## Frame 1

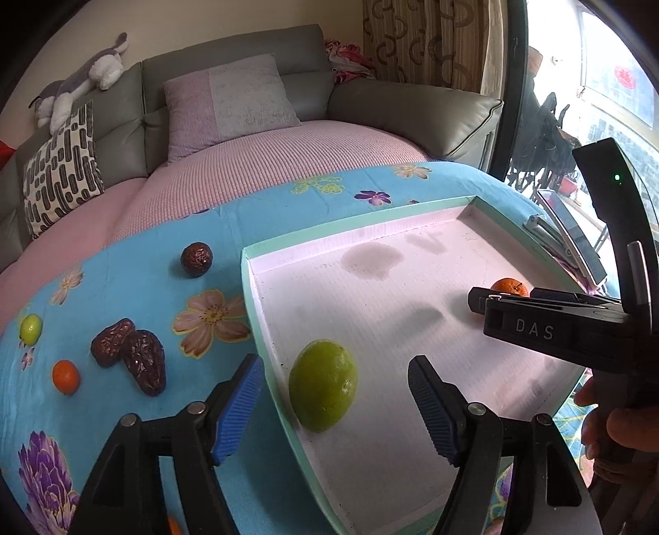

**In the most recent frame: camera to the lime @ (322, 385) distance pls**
It's roughly 0.124 metres from the lens.

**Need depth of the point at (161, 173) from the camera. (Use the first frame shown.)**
0.497 metres or so.

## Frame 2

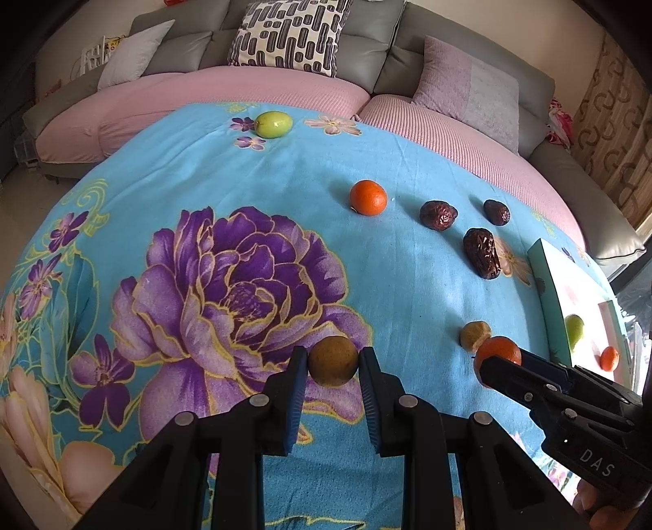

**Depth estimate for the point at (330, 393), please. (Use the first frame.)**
Around 0.122 metres.

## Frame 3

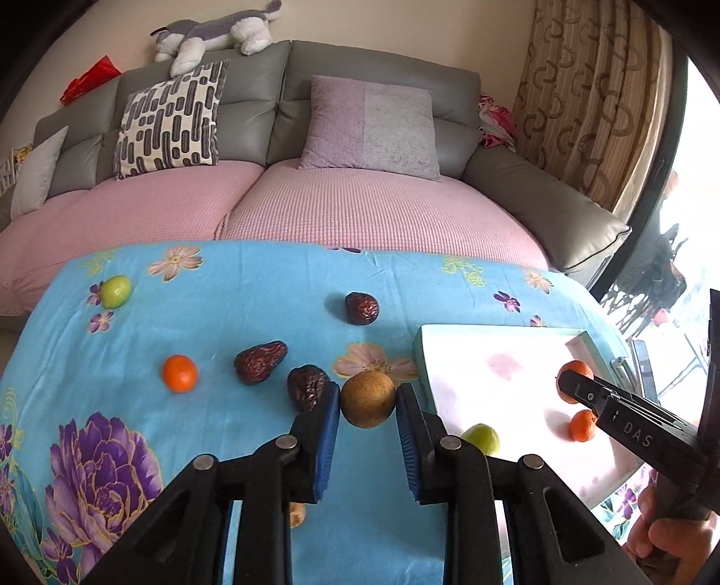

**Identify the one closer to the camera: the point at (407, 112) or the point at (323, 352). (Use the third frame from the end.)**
That would be the point at (323, 352).

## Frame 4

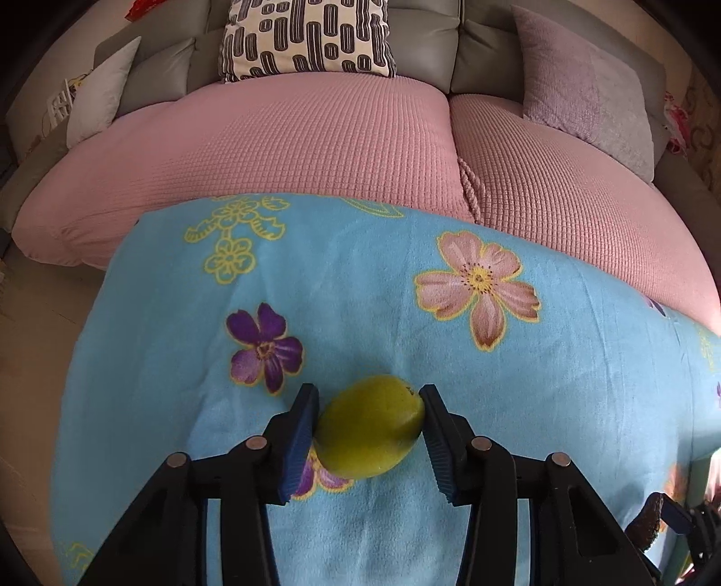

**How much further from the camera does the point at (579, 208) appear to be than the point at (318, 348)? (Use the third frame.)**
0.252 metres.

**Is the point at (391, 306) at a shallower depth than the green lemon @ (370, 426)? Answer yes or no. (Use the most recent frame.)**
No.

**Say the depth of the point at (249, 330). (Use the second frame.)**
Roughly 0.142 metres.

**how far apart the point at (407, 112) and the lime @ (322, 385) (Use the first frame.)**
0.697 metres or so.

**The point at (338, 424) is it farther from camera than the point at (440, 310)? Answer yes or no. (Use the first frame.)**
No.

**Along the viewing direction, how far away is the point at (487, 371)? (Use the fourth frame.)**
The camera is 0.140 metres from the point at (487, 371).

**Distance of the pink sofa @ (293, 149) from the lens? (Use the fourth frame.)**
I'd estimate 0.243 metres.

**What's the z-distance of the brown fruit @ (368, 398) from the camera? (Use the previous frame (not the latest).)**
About 0.112 metres.

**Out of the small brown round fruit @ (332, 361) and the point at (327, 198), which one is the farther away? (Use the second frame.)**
The point at (327, 198) lies farther out.

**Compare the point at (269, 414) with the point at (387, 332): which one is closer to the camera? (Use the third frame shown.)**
The point at (269, 414) sits closer.

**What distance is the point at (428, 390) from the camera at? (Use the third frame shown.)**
0.231 metres or so.

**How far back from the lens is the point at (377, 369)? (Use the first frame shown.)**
Roughly 0.162 metres.

